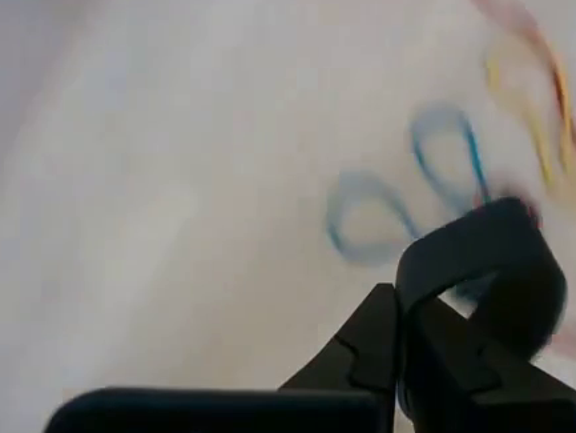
- How much distance separates the camera from pixel (430, 331) (inches)? No need to be exact. Just the number.
= 3
- If you measured straight from pixel (61, 8) to pixel (173, 385) with a ruler, what would you get (inches)? No need to be exact. Just the number.
= 8
- How far is pixel (140, 97) located from pixel (430, 331) (inches)? No need to be exact. Just the number.
= 8
